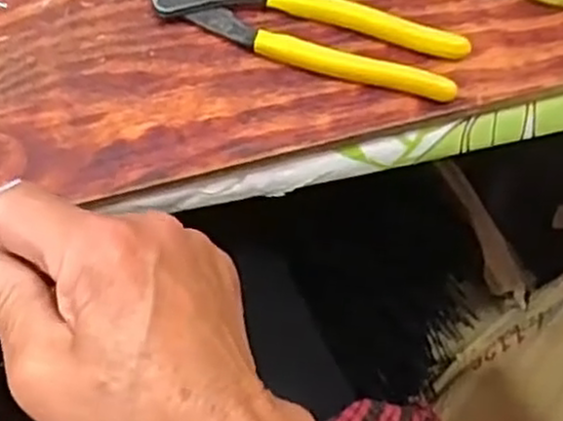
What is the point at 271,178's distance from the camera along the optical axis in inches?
16.49

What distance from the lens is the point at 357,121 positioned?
40.4 cm

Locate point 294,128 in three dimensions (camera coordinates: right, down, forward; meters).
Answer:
(0.006, -0.042, 0.397)

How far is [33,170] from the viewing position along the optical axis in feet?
1.251

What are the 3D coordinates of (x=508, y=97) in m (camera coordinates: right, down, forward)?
(0.119, -0.059, 0.418)

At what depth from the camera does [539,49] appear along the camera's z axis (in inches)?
16.71

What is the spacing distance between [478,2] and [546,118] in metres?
0.076

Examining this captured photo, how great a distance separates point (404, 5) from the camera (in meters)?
0.434

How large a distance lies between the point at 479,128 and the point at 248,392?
0.253 metres

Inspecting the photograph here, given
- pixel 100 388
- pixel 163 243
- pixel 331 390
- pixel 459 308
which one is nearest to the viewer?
pixel 100 388

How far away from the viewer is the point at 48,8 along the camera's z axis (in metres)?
0.416

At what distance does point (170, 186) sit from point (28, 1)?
5.17 inches

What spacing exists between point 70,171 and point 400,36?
18.9 cm

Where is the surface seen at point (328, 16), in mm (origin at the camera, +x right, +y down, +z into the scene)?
(24, -104, 420)

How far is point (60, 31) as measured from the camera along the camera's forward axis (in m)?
0.411

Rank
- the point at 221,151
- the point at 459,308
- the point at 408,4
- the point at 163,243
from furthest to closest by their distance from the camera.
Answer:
the point at 459,308 > the point at 408,4 > the point at 221,151 > the point at 163,243

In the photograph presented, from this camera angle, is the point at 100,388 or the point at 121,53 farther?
the point at 121,53

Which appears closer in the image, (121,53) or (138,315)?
(138,315)

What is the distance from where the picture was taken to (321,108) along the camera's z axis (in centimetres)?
40.5

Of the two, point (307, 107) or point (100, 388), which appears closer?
point (100, 388)

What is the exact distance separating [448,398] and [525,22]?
2.249 feet

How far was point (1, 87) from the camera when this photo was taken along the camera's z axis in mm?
398

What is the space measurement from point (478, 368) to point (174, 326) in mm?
821
